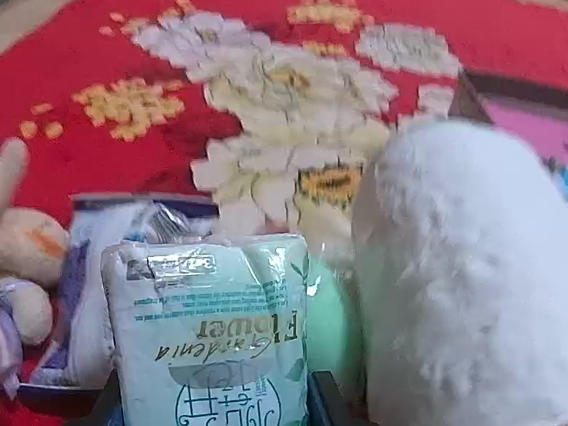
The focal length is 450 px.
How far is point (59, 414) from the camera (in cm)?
15.9
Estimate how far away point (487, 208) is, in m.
0.115
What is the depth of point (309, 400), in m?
0.106
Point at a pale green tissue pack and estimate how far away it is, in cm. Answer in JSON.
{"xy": [222, 393], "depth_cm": 10.0}
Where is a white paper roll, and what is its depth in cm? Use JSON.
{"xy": [497, 305], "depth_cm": 9.3}
